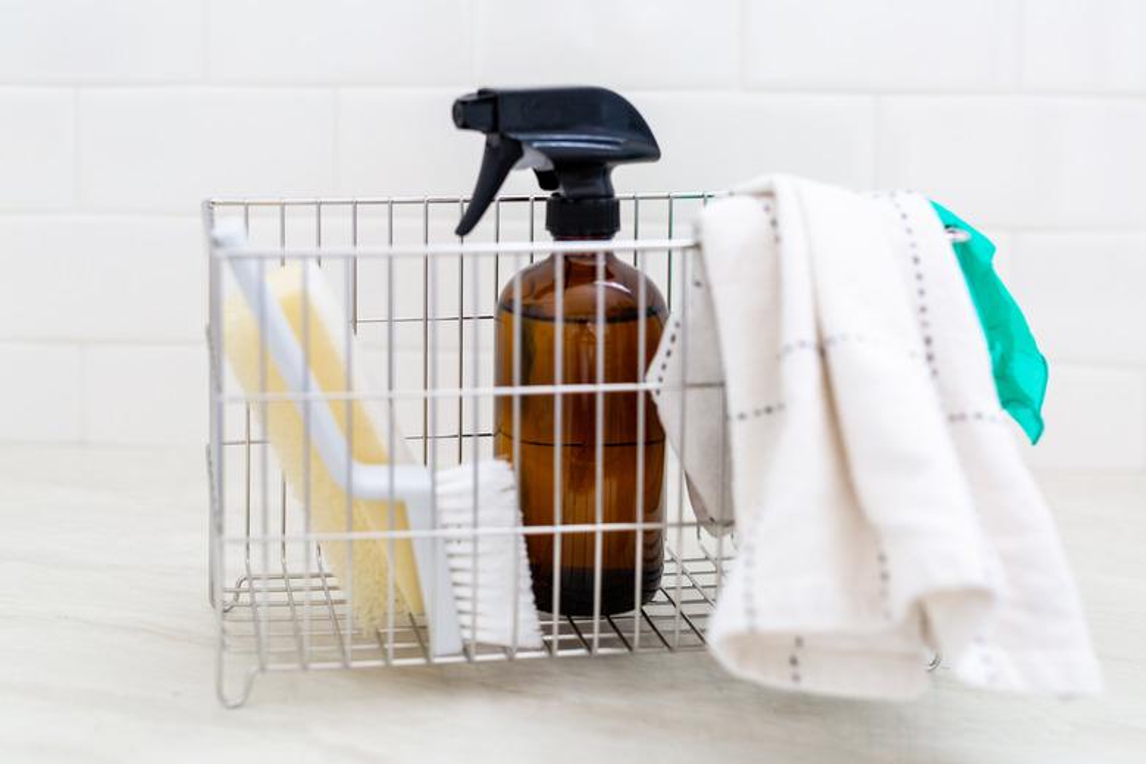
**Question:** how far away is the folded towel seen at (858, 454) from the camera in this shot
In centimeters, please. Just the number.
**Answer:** 84.2

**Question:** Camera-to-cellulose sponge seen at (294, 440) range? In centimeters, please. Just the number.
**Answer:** 95.6

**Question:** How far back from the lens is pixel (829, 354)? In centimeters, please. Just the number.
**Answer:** 86.5

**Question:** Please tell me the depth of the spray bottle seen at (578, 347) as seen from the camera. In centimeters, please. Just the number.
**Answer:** 99.3

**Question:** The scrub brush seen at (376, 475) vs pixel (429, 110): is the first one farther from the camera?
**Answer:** no

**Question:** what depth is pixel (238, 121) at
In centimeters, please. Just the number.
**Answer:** 136.4

